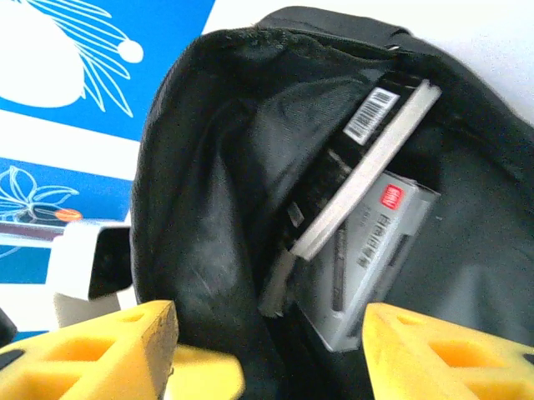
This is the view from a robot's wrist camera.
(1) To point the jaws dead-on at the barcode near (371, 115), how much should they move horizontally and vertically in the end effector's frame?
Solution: Right by 7.0 cm, up by 2.5 cm
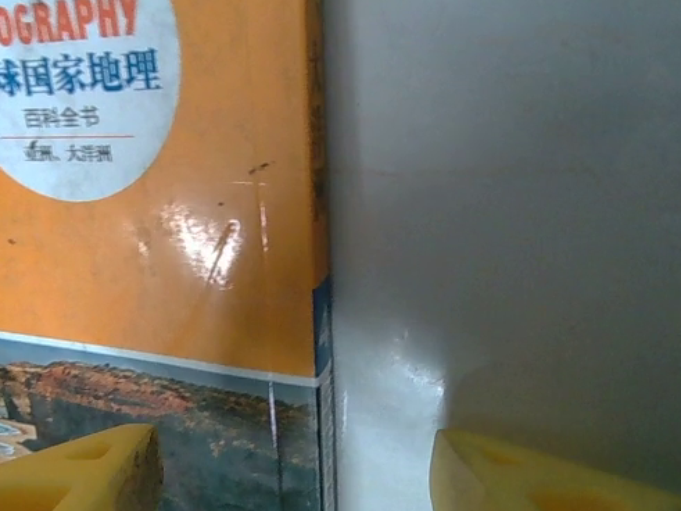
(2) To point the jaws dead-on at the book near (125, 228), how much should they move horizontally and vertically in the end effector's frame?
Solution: Left by 3.1 cm, up by 3.3 cm
